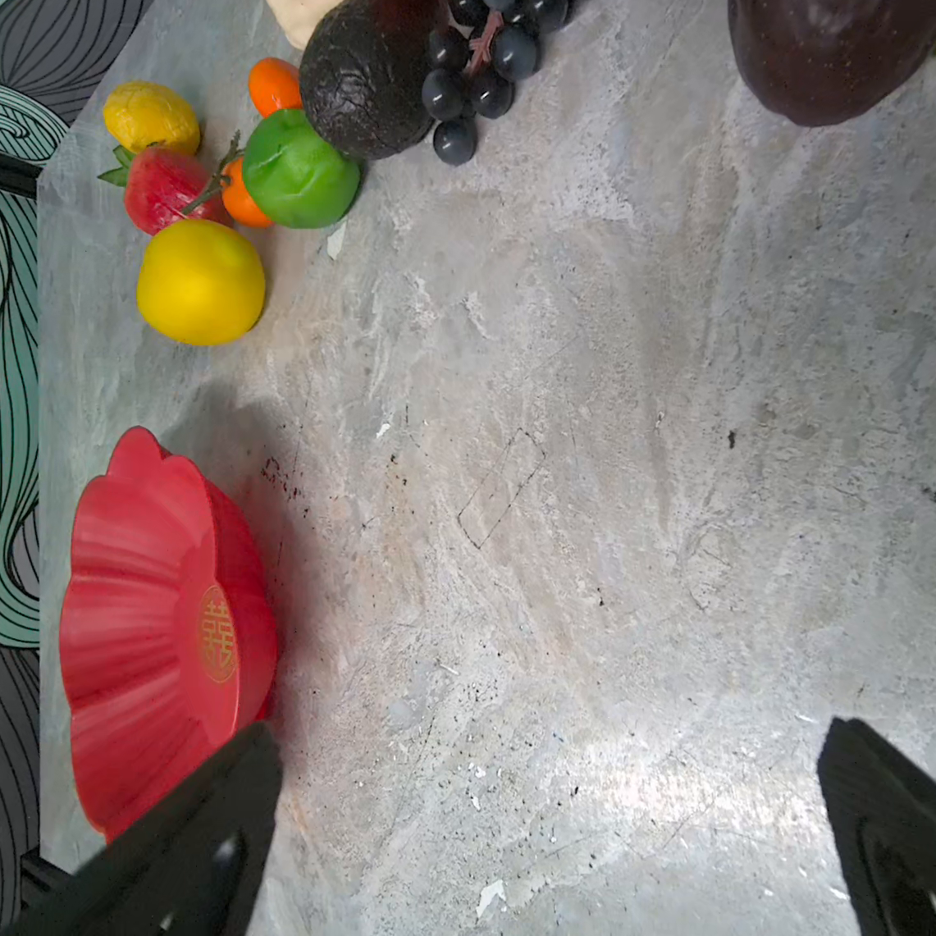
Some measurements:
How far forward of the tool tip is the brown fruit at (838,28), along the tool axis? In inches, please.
4 in.

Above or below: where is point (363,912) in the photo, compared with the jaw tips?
Below.

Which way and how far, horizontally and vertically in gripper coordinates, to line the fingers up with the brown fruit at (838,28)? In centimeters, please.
7 cm to the right / 11 cm up.

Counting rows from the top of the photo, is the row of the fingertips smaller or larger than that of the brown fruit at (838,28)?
Larger.

